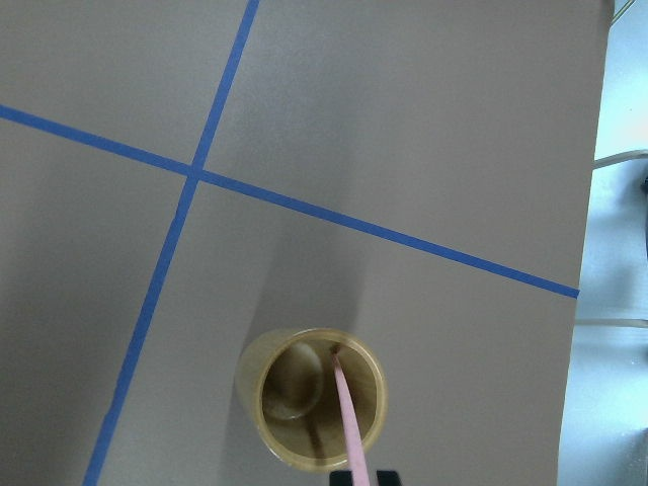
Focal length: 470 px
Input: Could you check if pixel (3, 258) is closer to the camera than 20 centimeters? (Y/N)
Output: N
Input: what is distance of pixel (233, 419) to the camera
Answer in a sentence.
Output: It's roughly 38.1 centimeters from the lens.
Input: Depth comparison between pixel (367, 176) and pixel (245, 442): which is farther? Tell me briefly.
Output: Farther: pixel (367, 176)
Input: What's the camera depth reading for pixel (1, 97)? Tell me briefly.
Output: Maybe 37.8 centimeters.
